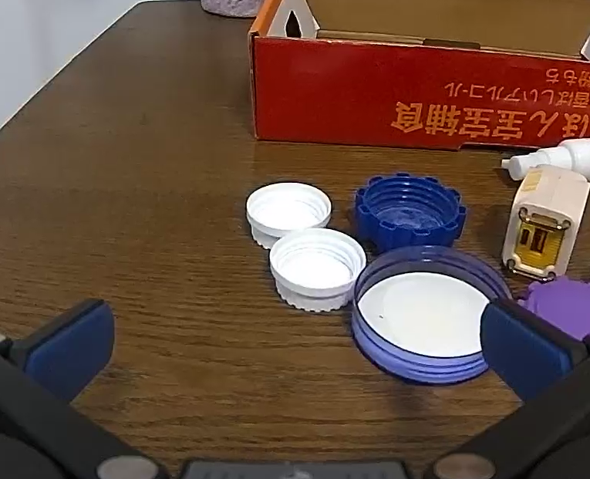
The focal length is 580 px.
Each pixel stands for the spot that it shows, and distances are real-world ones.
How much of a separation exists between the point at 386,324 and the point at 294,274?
0.045 metres

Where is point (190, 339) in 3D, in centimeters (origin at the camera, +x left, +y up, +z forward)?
(4.3, -4.2, 23.5)

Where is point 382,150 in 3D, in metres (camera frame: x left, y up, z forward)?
(-0.056, 0.056, 0.363)

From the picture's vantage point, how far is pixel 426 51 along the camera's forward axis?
1.045ft

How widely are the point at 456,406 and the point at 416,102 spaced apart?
0.200 metres

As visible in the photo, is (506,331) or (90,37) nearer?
(506,331)

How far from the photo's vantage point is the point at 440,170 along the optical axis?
342 mm

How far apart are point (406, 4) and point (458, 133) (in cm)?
22.8

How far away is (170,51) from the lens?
512 mm

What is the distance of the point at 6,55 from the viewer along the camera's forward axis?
2.516ft

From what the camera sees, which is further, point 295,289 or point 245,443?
point 295,289

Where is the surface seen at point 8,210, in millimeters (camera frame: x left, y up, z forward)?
(165, 13, 304)

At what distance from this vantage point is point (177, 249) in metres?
0.281

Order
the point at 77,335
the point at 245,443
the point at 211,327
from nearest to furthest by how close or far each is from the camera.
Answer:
the point at 77,335 → the point at 245,443 → the point at 211,327

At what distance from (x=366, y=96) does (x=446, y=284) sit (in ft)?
0.475

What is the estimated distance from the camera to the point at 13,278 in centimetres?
25.9

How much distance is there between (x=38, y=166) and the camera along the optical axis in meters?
0.344

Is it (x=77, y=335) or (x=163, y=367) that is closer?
(x=77, y=335)

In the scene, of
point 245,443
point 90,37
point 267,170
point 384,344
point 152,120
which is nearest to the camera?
point 245,443

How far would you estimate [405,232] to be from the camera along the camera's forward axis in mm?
260

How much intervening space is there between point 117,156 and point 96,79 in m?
0.145

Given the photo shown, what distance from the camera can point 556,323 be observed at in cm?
21.4
